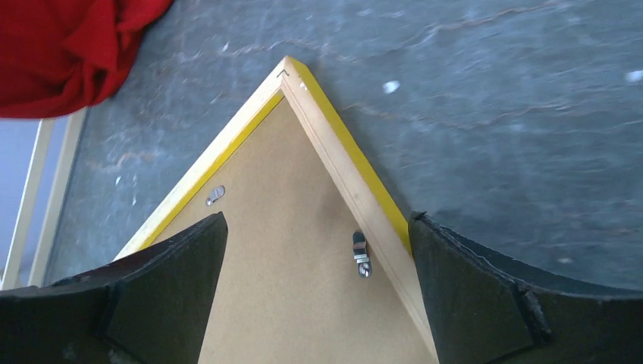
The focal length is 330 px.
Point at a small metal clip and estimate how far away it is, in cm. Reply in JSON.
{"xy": [360, 246], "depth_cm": 17.2}
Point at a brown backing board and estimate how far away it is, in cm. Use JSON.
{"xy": [298, 310], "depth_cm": 19.7}
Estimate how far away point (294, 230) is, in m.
0.20
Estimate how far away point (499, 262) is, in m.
0.09
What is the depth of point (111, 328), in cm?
6.7
